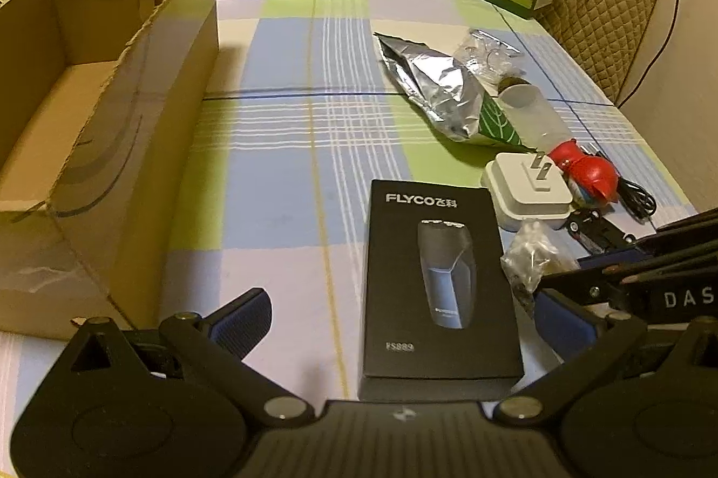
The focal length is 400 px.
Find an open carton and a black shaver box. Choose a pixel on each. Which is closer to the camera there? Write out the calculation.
Open carton: pixel (90, 133), depth ~ 12.7 cm
Black shaver box: pixel (441, 285), depth ~ 20.9 cm
Compare the depths: 12.7 < 20.9
Answer: open carton
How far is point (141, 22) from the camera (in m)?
0.338
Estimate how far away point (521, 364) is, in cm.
18.2
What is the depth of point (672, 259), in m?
0.132
